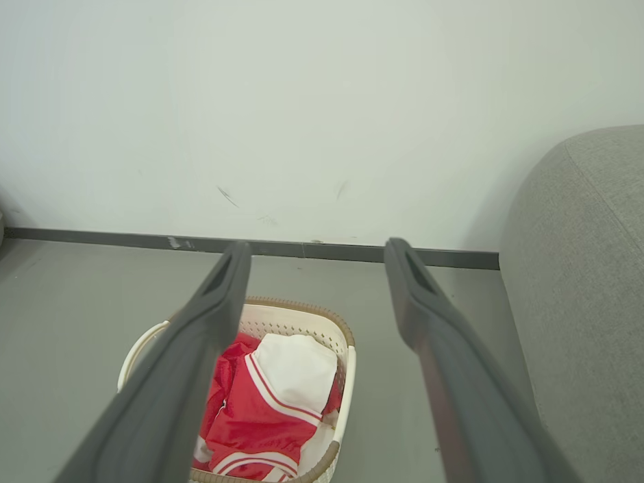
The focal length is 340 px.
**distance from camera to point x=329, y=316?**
Close to 48.2 centimeters.

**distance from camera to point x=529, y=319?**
Close to 42.9 centimeters.

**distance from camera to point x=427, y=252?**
Close to 70.9 centimeters.

